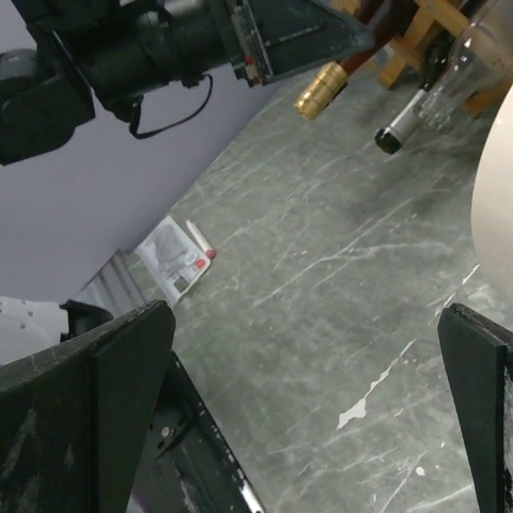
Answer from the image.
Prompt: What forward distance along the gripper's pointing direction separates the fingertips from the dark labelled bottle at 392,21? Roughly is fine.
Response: 16 in along the approach axis.

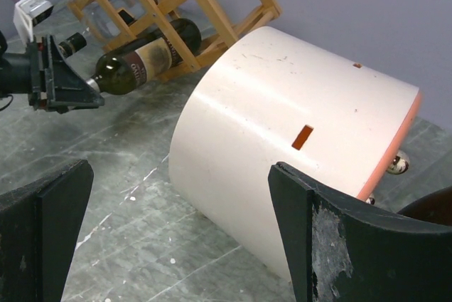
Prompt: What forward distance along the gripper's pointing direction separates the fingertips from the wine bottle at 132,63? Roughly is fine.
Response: 13 in along the approach axis.

